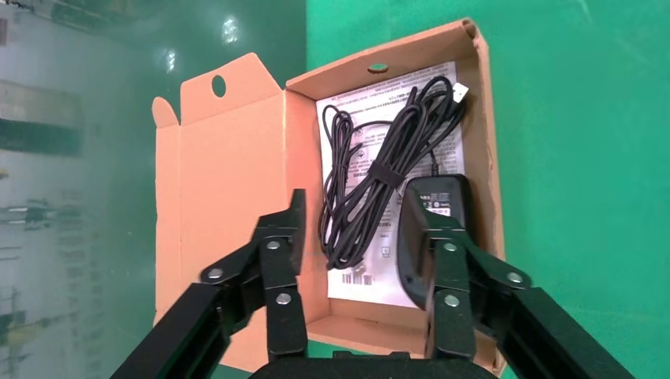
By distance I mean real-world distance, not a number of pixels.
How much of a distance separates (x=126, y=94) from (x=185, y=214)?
0.27m

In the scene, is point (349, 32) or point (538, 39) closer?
point (538, 39)

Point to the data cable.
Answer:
(380, 178)

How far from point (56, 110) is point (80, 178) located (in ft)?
0.71

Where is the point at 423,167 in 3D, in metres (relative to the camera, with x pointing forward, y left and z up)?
(0.282, -0.071, 0.021)

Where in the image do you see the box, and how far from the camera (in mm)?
(490, 158), 231 mm

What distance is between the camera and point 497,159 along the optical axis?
25.2 cm

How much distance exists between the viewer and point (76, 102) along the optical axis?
696 millimetres

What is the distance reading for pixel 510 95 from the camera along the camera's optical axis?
0.25m

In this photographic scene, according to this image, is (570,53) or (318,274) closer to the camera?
(570,53)

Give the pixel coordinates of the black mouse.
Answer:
(412, 254)

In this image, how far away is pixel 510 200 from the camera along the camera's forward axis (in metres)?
0.25

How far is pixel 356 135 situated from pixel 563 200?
0.17 m

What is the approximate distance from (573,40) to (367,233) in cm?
19.9

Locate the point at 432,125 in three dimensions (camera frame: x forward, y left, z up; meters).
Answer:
(0.262, -0.074, 0.052)

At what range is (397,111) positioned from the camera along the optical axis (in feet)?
0.97

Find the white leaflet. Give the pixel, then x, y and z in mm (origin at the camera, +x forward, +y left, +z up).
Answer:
(364, 272), at (316, -26, -73)

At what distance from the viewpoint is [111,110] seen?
60.2 centimetres

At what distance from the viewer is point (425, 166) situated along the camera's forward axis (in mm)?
281

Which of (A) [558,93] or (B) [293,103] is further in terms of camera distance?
(B) [293,103]

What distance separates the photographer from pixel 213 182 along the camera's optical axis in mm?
411
